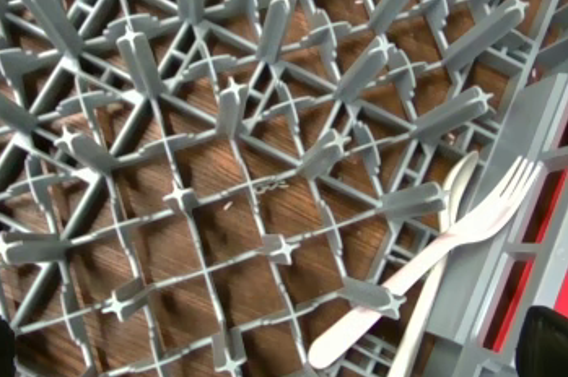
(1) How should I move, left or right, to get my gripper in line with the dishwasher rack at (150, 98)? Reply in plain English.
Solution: From what I can see, left.
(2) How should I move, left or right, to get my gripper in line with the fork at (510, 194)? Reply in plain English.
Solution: From what I can see, right.
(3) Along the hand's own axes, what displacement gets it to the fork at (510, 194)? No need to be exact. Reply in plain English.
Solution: Shift 127 millimeters right, 70 millimeters down and 165 millimeters forward.
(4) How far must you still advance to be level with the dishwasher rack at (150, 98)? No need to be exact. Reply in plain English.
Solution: 225 millimeters or so.
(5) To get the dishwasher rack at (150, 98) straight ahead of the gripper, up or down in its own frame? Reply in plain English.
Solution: Move down.
